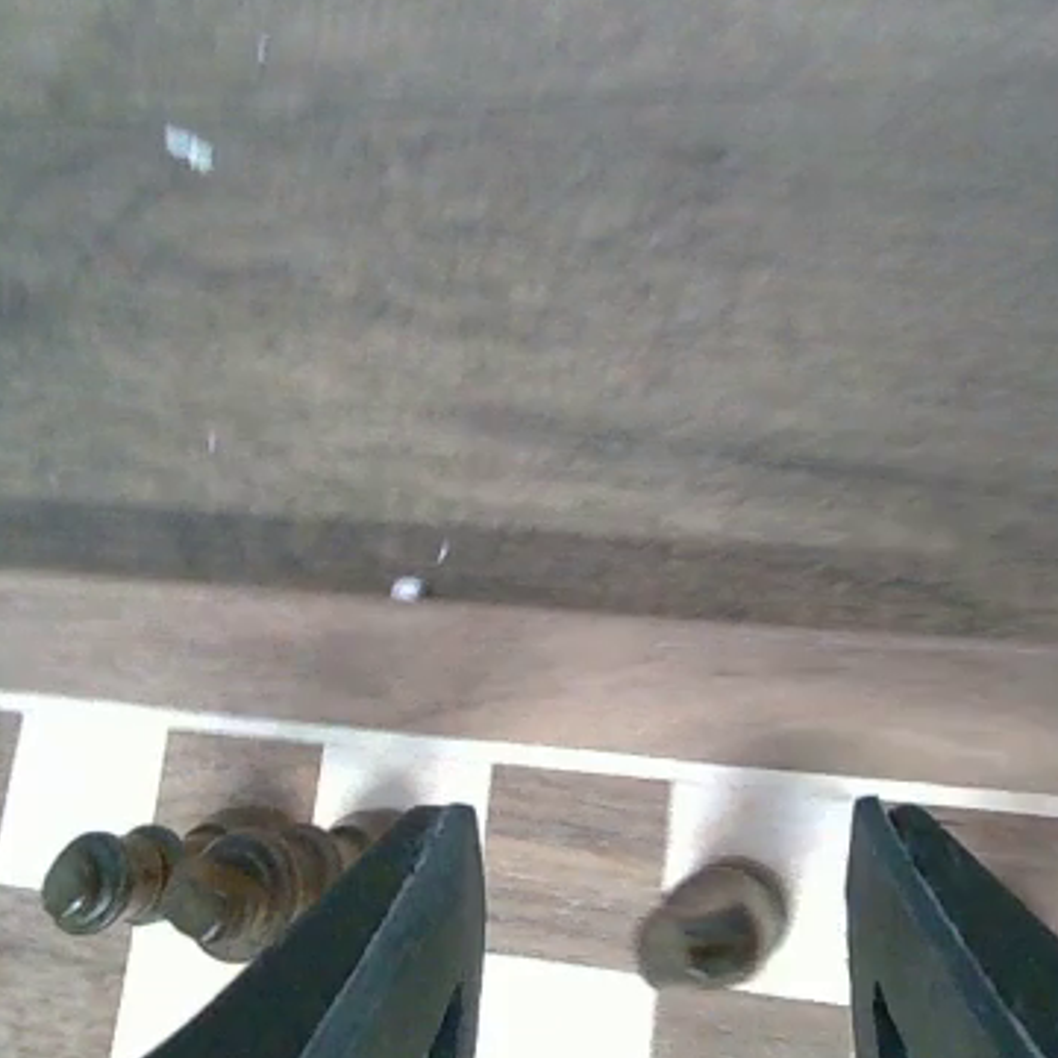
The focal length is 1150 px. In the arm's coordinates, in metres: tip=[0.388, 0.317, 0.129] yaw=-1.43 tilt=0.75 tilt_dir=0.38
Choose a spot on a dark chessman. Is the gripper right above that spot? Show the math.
Dark chessman: at (715, 927)
Where the gripper would land: (783, 840)
Gap right in the image ≈ -0.004 m
Gap up in the image ≈ -0.008 m
Image right, in the arm's axes = (cos(yaw), sin(yaw)) = (cos(-1.43), sin(-1.43)) = (0.140, -0.990)
Image up, in the arm's axes = (-sin(yaw), cos(yaw)) = (0.990, 0.140)
Move = gap right * image right + gap up * image up = -0.004 * (0.140, -0.990) + (-0.008) * (0.990, 0.140) = (-0.008, 0.003) m
Target = tip + move = (0.388, 0.317) + (-0.008, 0.003) = (0.380, 0.320) m
Length of the move = sqrt((-0.008)^2 + 0.003^2) = 0.009 m
Lined up (within 0.02 m)? 0.009 < 0.02, so yes
